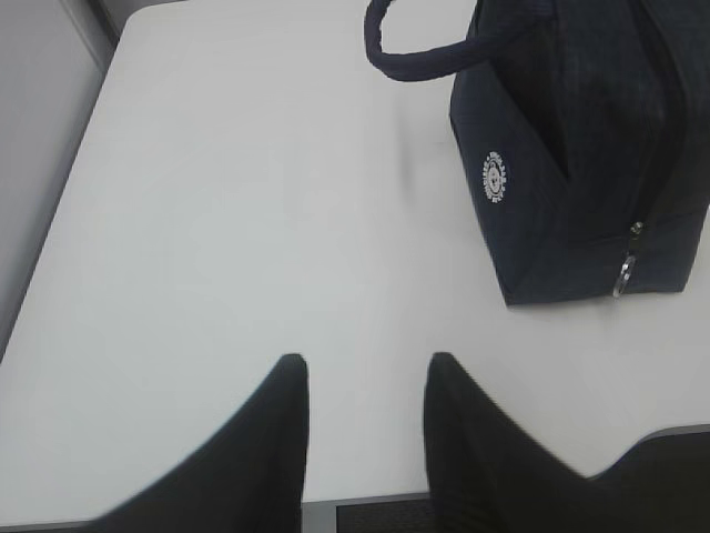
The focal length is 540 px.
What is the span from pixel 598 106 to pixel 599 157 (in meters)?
0.03

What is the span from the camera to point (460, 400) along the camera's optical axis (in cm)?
9.6

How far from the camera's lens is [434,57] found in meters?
0.31

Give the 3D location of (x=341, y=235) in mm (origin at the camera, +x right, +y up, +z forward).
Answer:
(-12, 10, 451)

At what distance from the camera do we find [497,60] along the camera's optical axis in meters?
0.35

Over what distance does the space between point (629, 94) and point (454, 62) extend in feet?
0.31

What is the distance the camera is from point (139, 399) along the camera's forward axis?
0.39 meters

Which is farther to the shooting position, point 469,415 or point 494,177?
point 494,177

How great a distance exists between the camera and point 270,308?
1.380 ft

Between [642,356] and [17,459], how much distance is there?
0.43m

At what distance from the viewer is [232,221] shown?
479 mm

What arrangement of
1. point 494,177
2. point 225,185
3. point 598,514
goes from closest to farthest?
1. point 598,514
2. point 494,177
3. point 225,185

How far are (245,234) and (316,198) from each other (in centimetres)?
6.9

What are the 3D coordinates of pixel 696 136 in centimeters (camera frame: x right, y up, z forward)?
(16.7, 5.5, 27.0)

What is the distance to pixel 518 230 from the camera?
35.6 centimetres

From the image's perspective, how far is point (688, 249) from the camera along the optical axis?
1.125 ft

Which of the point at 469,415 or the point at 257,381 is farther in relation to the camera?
the point at 257,381

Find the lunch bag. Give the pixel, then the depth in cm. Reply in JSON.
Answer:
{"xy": [588, 167], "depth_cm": 28.4}
